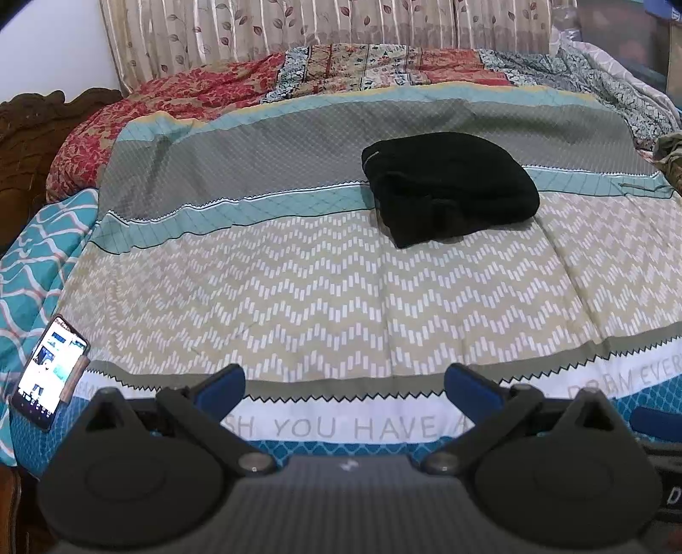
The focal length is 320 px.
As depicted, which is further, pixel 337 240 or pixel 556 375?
pixel 337 240

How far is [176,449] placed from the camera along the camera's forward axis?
5.7cm

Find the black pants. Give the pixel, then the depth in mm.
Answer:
(446, 187), 366 mm

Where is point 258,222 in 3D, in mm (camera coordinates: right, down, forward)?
(-142, -109, 468)

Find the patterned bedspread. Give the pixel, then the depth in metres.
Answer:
(299,293), 0.349 metres

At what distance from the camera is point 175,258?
44.4cm

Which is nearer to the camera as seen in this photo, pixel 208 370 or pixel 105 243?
pixel 208 370

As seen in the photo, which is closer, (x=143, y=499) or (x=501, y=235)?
(x=143, y=499)

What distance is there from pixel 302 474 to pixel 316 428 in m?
0.202

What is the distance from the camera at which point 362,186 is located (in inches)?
19.48

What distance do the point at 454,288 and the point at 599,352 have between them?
6.67 inches

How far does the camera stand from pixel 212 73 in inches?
32.66

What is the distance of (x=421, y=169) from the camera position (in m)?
0.389

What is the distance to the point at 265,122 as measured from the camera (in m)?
0.604

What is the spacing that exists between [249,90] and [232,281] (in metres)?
0.739

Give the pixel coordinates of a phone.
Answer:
(48, 370)

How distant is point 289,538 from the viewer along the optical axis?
3.9 centimetres

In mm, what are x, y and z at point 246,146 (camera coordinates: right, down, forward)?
(-220, -310, 598)

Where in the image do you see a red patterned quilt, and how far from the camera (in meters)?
(180, 103), 0.716 meters

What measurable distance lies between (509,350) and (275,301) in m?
0.245

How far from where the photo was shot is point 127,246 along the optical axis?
514 mm
